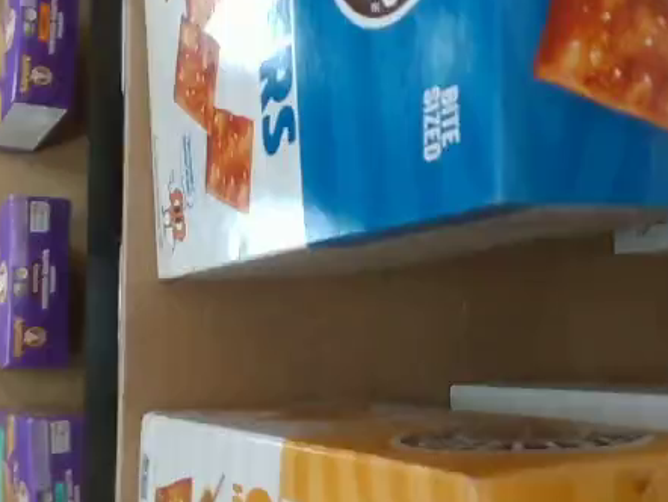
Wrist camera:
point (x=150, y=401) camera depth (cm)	33.3
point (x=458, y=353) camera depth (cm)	39.1
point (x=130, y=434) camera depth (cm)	32.9
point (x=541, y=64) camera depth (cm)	15.2
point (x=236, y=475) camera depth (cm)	23.4
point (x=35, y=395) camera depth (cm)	94.0
